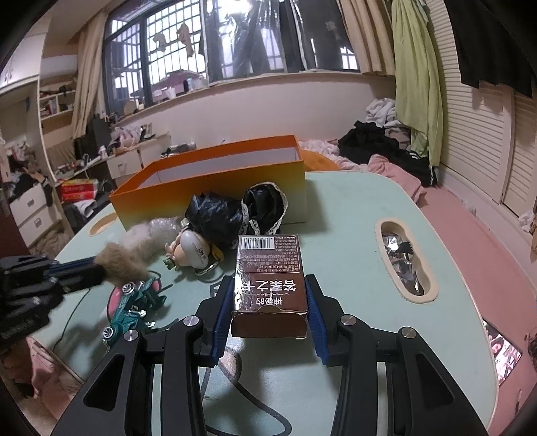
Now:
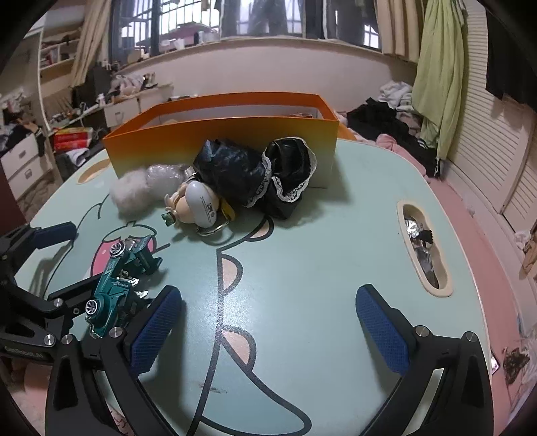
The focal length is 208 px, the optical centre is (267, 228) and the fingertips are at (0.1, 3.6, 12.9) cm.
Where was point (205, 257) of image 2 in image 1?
[201, 293]
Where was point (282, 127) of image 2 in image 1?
[255, 175]
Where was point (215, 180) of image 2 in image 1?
[202, 229]
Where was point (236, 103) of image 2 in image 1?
[220, 155]
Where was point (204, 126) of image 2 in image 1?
[192, 182]
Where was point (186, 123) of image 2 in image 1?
[176, 181]
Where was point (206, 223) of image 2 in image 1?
[200, 265]
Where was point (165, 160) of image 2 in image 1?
[163, 213]
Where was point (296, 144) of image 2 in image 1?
[268, 188]
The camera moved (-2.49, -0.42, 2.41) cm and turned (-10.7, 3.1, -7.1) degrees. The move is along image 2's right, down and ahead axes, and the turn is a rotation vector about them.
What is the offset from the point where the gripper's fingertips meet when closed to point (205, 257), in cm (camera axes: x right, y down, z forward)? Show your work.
Same point in image 1: (201, 293)
Lens distortion: too large to triangulate
Depth by eye ≈ 14.0 cm
Right of the camera = (x - centre x) * depth / focal length = (205 - 267) * 14.0 / 208 = -4.2 cm
Down from the camera = (y - centre y) * depth / focal length = (257 - 228) * 14.0 / 208 = 2.0 cm
From the fingertips = (right, down, depth) - fingertips = (-4.2, 2.0, 14.0) - (0.1, 3.6, 12.9) = (-4.3, -1.6, 1.1) cm
Between the fingers? maybe
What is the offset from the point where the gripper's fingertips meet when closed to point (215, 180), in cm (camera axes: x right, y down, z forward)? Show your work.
Same point in image 1: (202, 229)
Lens distortion: small
Without the rotation = (202, 229) rotated by (10.7, -3.1, 7.1) degrees = (191, 180)
Shift in x = 191 - 215 = -24 px
Pixels from centre = 191 - 267 = -76 px
Depth = (focal length * move right - pixels from centre * move ahead) / shift = (208 * (-2.49) - (-76) * 2.41) / (-24) = (-517.92 - (-183.16)) / (-24) = -334.76 / (-24) = 13.9 cm
Right of the camera ≈ -3.6 cm
Down from the camera ≈ -3.4 cm
From the fingertips = (right, down, depth) - fingertips = (-3.6, -3.4, 13.9) - (0.1, 3.6, 12.9) = (-3.7, -7.0, 1.0) cm
Between the fingers? no
